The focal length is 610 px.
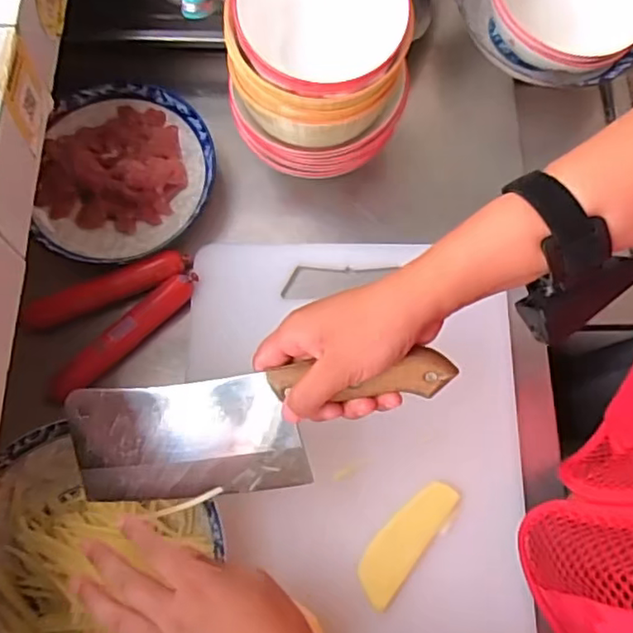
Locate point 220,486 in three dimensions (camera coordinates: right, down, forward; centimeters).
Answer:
(-6.9, 12.1, 43.9)

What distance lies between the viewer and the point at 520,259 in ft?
1.131

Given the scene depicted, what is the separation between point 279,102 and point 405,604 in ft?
1.359

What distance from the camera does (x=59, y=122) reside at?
1.988 ft

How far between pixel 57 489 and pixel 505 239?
415mm

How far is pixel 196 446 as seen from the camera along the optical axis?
0.432 meters

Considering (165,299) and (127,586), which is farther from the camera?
(165,299)

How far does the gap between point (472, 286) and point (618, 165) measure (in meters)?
0.098

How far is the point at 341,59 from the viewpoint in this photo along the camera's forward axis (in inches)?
19.91

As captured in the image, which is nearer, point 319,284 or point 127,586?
point 127,586

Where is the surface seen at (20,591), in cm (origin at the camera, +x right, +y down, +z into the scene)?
(-24.0, 22.2, 49.5)

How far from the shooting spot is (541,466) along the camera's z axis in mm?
557

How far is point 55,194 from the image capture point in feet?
1.960

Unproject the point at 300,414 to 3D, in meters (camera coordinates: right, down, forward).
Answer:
(-0.010, 0.061, 0.388)

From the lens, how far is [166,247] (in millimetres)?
581

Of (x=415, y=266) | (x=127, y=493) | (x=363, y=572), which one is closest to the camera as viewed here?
(x=415, y=266)

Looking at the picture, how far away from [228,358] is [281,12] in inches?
11.79

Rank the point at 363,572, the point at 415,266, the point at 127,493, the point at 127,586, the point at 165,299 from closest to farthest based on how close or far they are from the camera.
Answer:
the point at 415,266 < the point at 127,586 < the point at 127,493 < the point at 363,572 < the point at 165,299

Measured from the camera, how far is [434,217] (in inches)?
24.69

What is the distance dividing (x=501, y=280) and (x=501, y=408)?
24.0cm

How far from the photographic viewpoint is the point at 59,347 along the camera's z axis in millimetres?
574

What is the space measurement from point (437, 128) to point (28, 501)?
0.550 metres

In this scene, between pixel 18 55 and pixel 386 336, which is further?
pixel 18 55
